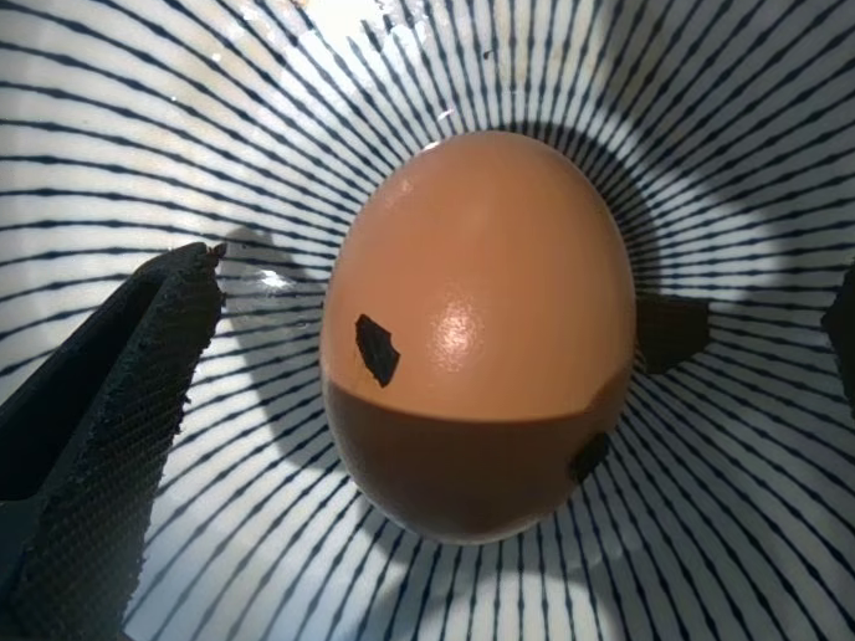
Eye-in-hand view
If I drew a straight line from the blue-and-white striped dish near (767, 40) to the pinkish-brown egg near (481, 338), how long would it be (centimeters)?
Roughly 6.4 cm.
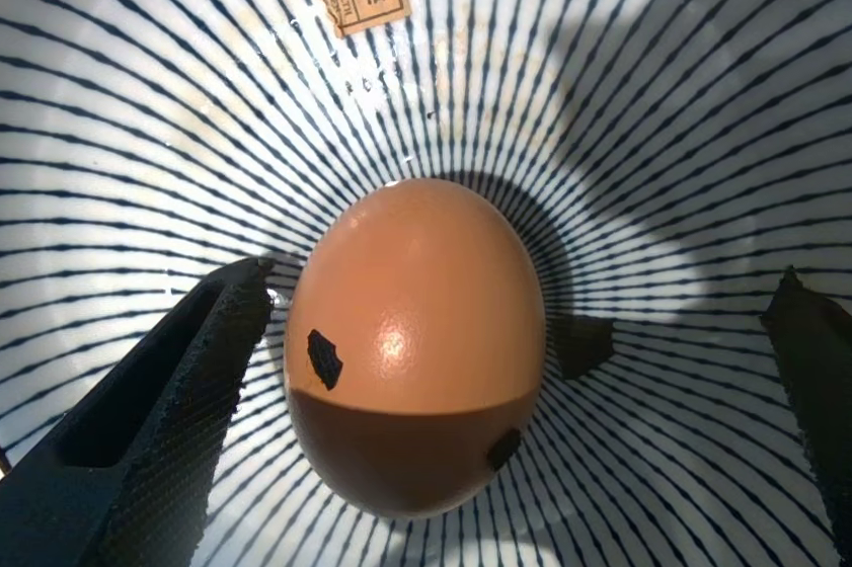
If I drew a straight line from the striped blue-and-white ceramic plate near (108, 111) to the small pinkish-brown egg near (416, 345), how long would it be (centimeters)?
Roughly 7.2 cm.
